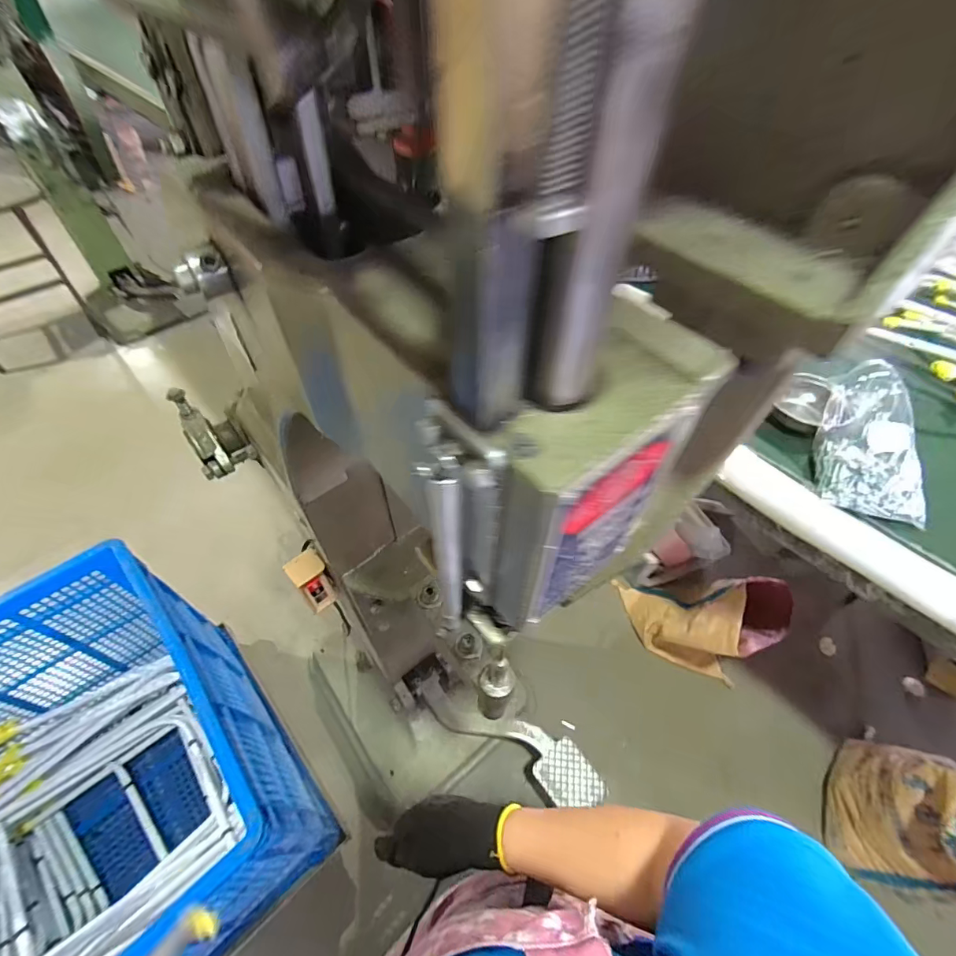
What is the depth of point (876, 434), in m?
0.692
